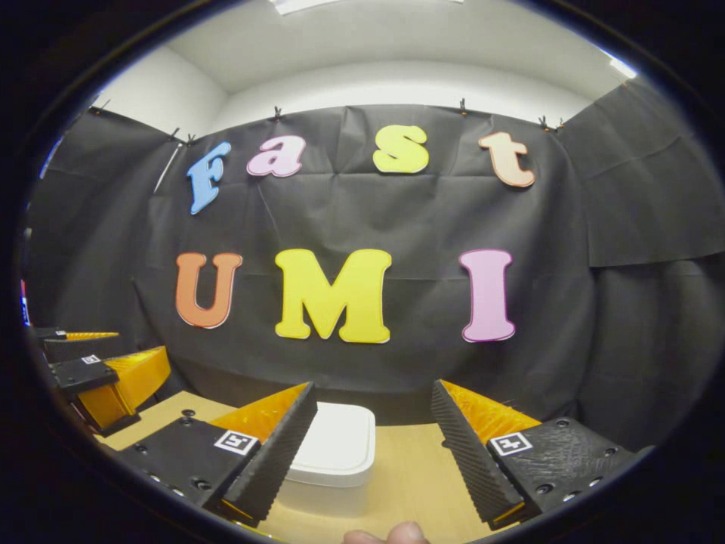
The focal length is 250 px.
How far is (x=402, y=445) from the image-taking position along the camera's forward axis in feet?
1.72

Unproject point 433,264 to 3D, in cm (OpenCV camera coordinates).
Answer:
(19.9, -2.6, 66.0)

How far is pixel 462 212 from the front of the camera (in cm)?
66.5

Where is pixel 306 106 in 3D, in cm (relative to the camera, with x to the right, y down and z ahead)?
(-27.5, -87.6, 84.6)

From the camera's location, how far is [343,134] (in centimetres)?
77.2

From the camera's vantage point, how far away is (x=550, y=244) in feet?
1.94

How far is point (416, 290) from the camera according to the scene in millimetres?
653

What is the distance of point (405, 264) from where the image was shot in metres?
0.67

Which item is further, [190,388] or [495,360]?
[190,388]

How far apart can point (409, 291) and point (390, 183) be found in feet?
1.28

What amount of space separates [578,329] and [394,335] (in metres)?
0.64

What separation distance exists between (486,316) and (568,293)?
0.33 m

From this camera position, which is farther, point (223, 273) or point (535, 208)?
point (223, 273)

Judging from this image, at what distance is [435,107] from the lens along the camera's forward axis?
740mm

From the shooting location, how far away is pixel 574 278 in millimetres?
559

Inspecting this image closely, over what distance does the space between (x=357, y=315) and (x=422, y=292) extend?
19.4 centimetres

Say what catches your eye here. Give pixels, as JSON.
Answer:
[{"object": "garbage bin", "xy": [337, 457]}]

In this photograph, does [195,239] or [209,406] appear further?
[195,239]
